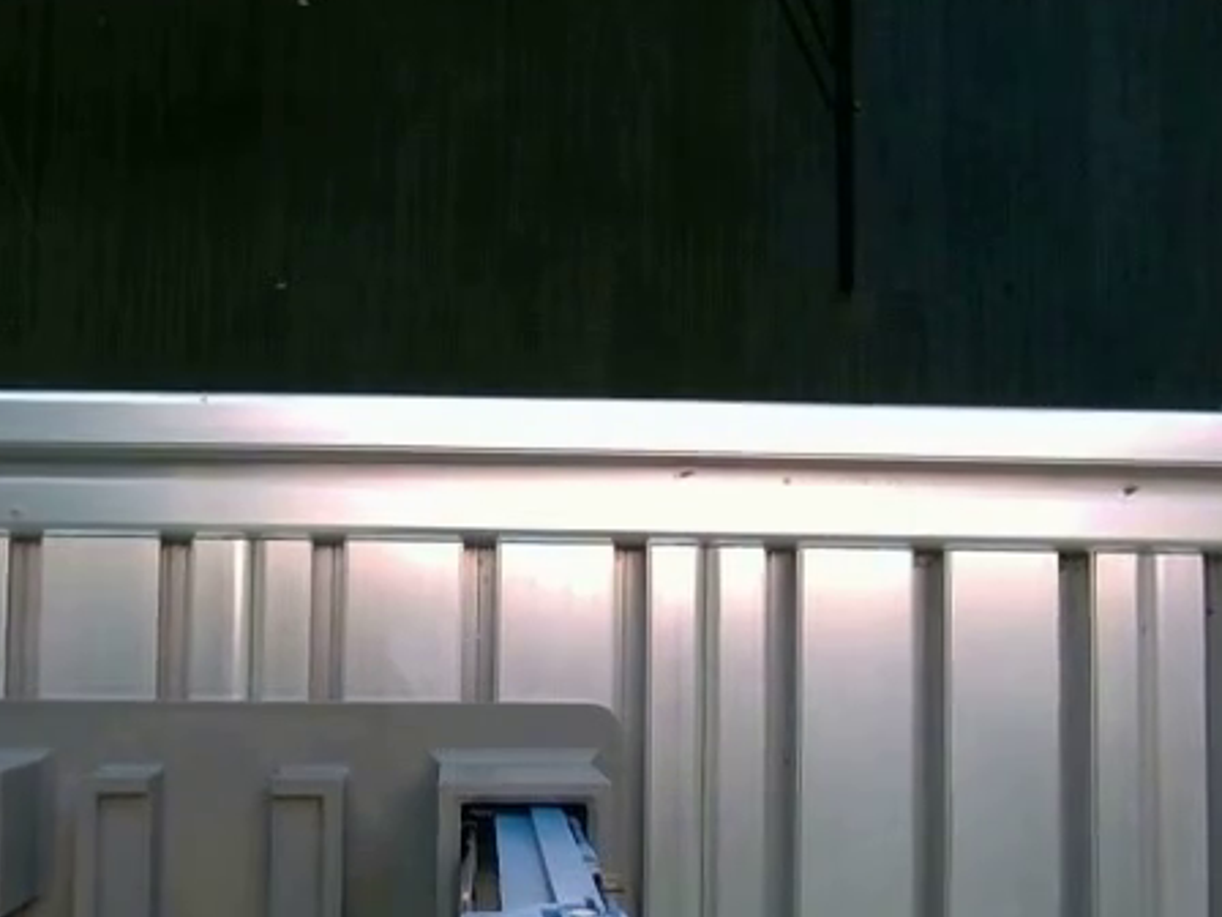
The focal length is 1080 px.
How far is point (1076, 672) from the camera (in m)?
0.29
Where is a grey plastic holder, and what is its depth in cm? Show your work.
Position in the image: (306, 792)
Endpoints: (269, 889), (343, 892)
Apparent span = √((343 − 269)² + (892 − 889)²) = 74 px
Real span ≈ 1.8 cm
Distance from the camera = focal length × real span / apparent span = 1080 × 1.8 / 74 = 26.3 cm
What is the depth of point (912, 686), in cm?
28.6
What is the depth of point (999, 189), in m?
1.14
